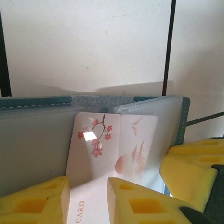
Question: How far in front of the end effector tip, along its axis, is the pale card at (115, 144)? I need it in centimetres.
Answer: 1.4 centimetres

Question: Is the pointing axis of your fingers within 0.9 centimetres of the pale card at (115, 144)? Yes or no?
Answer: no

